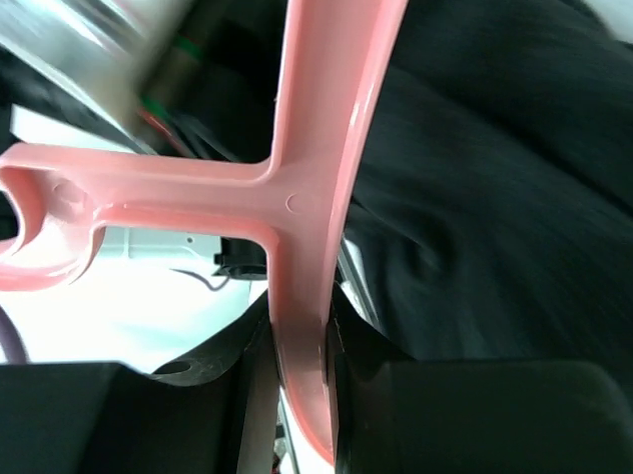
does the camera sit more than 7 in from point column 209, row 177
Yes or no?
No
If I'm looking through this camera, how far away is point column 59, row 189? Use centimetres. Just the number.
10.5
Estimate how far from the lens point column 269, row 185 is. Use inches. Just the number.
3.6
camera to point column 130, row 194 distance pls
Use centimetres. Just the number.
9.7
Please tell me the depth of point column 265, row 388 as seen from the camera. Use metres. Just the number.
0.094
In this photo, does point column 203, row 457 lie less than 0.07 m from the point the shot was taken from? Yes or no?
Yes
